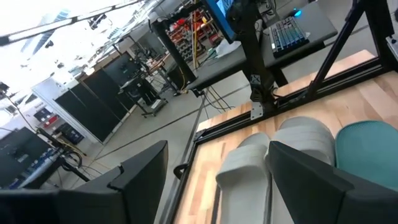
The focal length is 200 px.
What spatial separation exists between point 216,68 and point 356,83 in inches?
27.88

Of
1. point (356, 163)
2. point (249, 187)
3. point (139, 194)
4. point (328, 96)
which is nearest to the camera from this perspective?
point (139, 194)

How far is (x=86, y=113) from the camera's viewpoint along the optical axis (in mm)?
5162

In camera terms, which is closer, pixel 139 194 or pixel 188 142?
pixel 139 194

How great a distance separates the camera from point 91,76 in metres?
5.161

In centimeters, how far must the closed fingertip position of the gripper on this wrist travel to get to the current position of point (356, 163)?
28.1

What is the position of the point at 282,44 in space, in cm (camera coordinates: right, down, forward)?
(40.6, -34.3, 99.5)

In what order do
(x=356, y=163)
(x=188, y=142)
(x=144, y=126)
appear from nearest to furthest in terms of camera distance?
(x=356, y=163) → (x=188, y=142) → (x=144, y=126)

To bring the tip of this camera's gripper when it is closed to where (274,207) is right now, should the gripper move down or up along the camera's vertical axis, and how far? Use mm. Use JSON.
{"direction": "down", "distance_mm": 127}

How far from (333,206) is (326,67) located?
691 millimetres

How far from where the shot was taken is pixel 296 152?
0.296 ft

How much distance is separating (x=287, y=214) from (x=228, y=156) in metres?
0.156

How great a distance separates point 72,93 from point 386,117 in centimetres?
581.1

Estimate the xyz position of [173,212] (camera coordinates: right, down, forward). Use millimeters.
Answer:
(-95, 341, 694)

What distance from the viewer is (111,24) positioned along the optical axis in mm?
5048

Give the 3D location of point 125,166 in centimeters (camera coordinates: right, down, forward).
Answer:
(-2.7, 1.9, 7.3)

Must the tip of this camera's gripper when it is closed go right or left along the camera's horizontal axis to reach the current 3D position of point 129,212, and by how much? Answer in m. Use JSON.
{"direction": "left", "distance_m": 0.032}

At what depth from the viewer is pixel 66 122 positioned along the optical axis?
4977 millimetres

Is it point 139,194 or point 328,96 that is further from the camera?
point 328,96

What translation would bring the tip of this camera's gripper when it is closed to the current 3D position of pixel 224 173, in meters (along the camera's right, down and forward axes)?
(0.034, 0.093, 0.267)

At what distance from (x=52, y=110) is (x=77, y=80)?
91.4cm

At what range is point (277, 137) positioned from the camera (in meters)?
0.379

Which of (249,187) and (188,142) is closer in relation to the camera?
(249,187)

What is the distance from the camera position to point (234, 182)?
37.7 centimetres

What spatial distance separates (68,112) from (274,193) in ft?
18.657

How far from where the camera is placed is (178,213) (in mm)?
688

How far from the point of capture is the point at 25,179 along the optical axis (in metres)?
2.581
